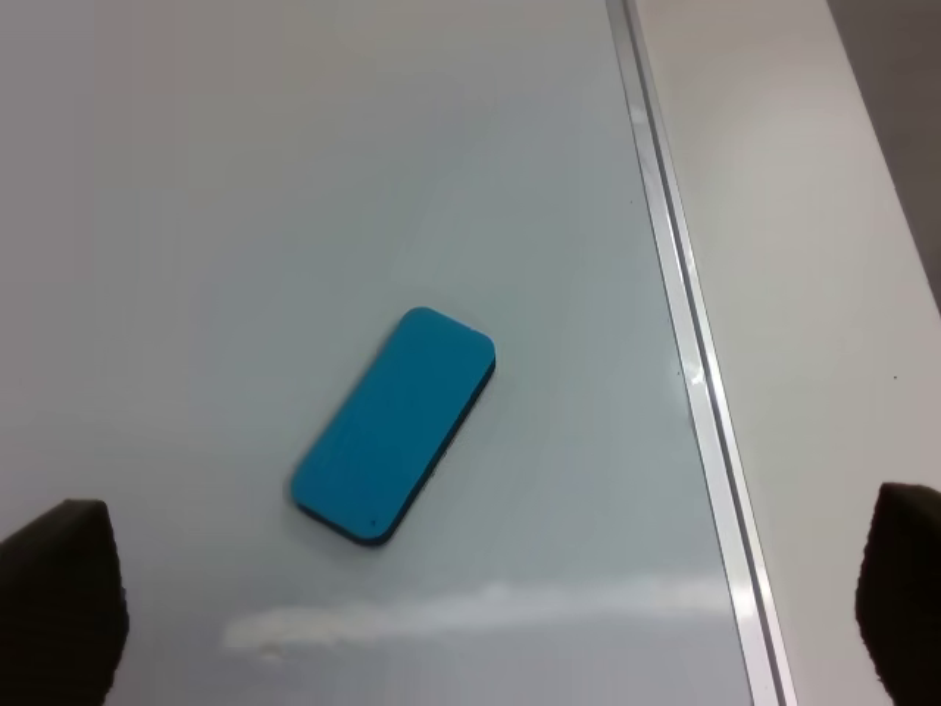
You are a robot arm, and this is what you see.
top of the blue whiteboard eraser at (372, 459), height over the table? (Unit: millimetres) 17
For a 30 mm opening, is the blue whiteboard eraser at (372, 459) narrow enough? no
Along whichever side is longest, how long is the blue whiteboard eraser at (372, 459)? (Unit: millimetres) 113
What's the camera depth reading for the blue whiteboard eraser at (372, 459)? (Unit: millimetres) 396
